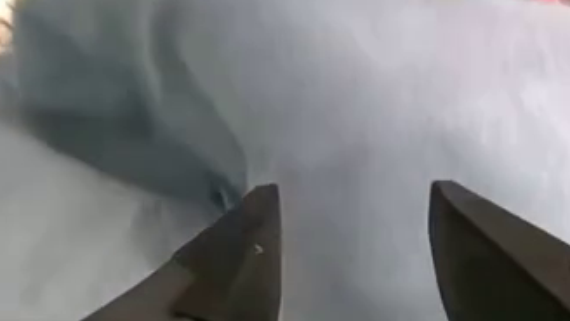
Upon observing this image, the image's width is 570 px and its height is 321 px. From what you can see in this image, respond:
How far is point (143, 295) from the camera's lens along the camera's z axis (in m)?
0.065

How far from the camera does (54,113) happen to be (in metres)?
0.328

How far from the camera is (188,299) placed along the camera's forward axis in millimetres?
64

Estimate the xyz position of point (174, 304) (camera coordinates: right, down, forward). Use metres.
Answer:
(-0.012, 0.016, 0.063)

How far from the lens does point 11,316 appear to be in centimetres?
28.6

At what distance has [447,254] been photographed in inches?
3.84

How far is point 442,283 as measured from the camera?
99 mm

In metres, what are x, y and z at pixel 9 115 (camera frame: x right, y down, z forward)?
(-0.160, -0.026, 0.327)

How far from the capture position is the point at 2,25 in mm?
375

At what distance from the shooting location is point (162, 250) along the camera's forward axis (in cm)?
32.5

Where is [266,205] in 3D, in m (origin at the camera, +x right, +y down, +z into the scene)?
(-0.003, 0.007, 0.093)

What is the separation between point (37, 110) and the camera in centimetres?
32.9
